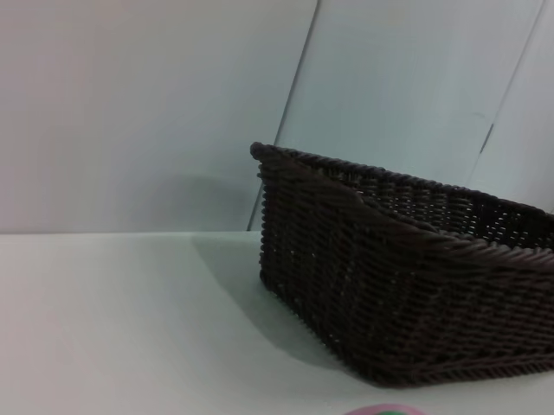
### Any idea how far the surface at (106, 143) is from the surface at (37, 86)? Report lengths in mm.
They're about 69 millimeters apart.

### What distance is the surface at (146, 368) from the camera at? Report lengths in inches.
About 12.4 inches.

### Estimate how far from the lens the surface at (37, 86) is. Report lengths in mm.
Around 386 millimeters.

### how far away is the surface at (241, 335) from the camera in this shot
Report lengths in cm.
The surface at (241, 335) sits about 38.0 centimeters away.

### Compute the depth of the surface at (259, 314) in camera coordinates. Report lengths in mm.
I'd say 418 millimeters.

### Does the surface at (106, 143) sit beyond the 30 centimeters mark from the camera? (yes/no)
yes

